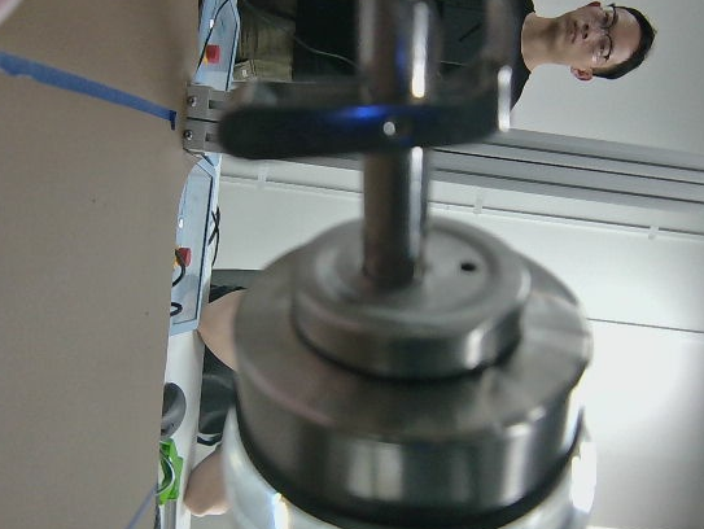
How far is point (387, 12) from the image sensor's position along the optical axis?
138mm

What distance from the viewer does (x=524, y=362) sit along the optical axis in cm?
15.0

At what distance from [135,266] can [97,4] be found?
0.721ft

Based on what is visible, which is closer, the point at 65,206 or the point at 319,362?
the point at 319,362

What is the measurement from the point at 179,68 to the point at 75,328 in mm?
280

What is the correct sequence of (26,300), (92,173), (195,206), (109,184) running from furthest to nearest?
1. (195,206)
2. (109,184)
3. (92,173)
4. (26,300)

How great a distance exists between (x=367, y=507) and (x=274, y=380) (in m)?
0.037

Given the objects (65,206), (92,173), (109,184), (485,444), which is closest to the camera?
(485,444)

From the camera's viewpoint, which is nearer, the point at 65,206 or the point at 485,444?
the point at 485,444

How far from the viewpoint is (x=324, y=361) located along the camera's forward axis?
14.9 cm

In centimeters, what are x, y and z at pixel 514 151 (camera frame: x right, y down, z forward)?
(16.2, -11.3, 60.0)

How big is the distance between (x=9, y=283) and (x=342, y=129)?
10.21 inches

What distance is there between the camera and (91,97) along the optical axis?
388 mm

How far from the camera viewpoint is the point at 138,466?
600mm

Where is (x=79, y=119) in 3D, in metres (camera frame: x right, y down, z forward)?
(-0.173, -0.092, 0.375)

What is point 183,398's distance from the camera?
1065 millimetres

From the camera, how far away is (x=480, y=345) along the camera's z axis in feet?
0.466

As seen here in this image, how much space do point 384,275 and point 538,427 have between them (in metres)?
0.052

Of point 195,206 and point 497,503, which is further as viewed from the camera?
point 195,206

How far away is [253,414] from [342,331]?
0.033 m

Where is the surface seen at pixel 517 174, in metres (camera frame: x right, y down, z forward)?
(0.167, -0.091, 0.606)

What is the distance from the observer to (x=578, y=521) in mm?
177

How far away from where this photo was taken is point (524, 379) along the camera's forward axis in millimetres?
145
